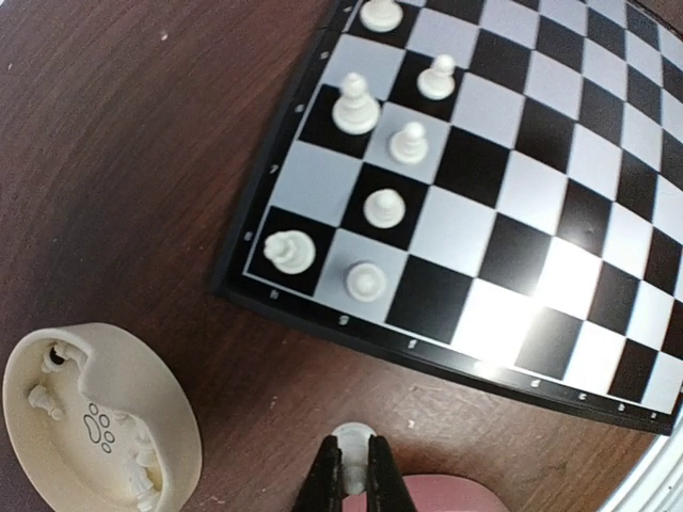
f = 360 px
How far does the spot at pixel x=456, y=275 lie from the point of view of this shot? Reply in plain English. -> I'd say 15.0 cm.
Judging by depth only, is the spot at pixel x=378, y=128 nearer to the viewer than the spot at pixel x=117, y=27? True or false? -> True
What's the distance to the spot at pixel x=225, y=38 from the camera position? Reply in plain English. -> The depth is 17.2 cm.
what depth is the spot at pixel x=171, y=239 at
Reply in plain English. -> I'd estimate 17.0 cm.
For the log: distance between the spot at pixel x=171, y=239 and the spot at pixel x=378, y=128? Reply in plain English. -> Looks like 11.7 cm.
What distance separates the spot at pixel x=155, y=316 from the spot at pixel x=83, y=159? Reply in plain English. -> 11.1 cm or so.
